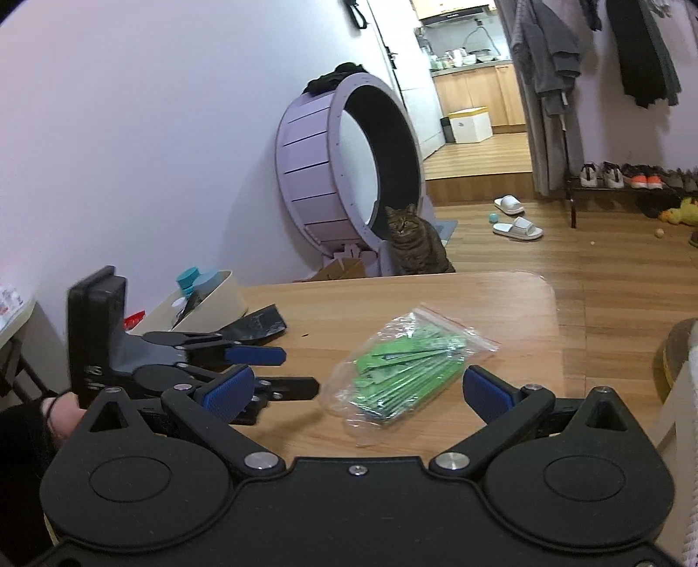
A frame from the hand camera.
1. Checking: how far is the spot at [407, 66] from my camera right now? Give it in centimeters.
About 240.3 centimeters.
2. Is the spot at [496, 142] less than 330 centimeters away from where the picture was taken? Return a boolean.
True
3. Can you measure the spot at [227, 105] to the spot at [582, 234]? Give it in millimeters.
About 1681 millimeters.
